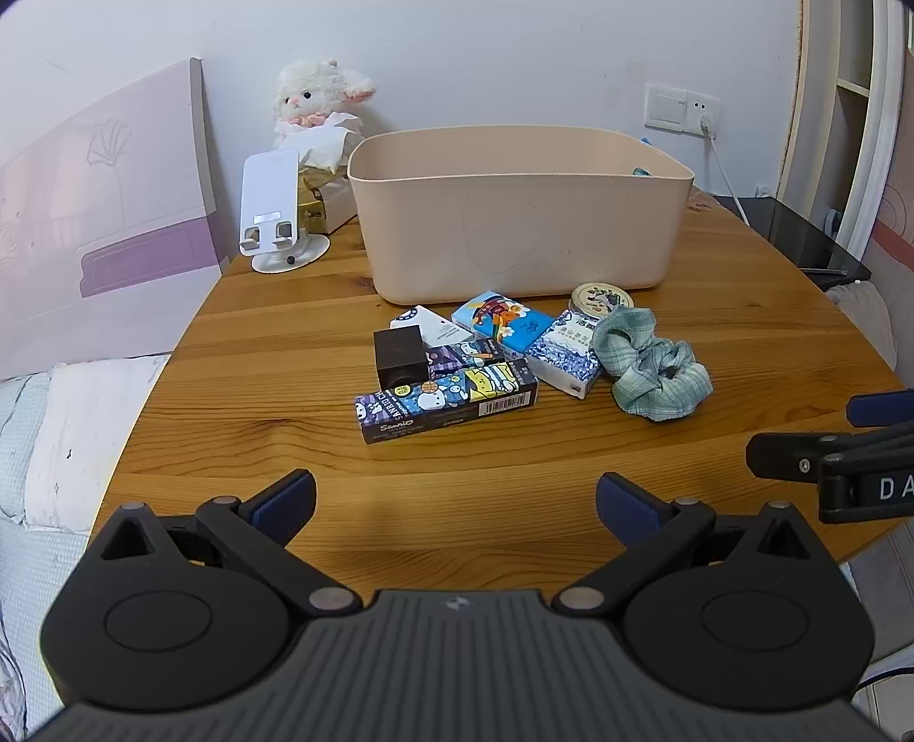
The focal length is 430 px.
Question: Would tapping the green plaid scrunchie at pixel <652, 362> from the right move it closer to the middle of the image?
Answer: yes

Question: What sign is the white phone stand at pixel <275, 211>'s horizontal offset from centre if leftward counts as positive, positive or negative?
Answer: positive

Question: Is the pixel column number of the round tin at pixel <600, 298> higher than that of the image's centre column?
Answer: yes

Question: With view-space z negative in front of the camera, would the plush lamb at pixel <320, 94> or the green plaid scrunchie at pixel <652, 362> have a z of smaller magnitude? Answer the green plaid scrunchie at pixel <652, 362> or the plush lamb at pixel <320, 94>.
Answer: the green plaid scrunchie

